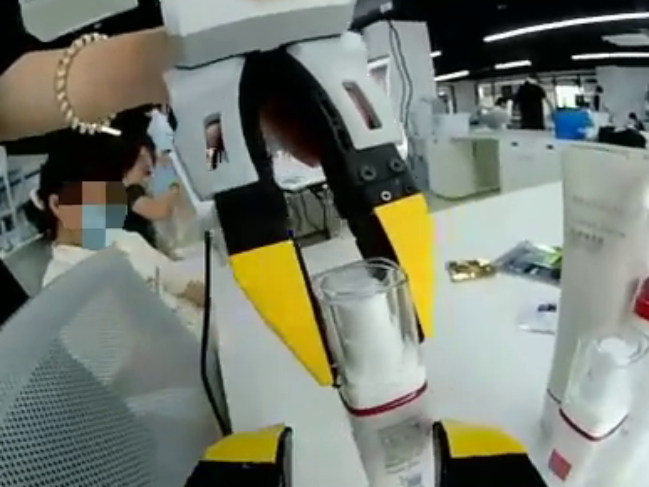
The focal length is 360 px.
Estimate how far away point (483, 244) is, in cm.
56.3
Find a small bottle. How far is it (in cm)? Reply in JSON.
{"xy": [364, 299], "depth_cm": 9.9}
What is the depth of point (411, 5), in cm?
354.7
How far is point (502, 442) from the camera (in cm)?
8.8
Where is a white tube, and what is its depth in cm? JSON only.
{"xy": [607, 182], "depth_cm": 13.7}
